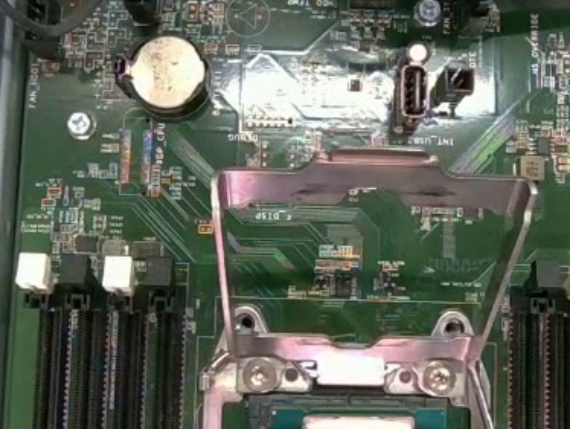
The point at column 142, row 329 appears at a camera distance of 15.9 centimeters.
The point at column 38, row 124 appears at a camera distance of 16.9 centimeters.
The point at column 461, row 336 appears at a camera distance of 15.7 centimeters.
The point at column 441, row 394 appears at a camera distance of 15.2 centimeters.
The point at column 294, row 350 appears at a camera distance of 15.5 centimeters.
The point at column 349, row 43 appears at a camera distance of 16.9 centimeters.
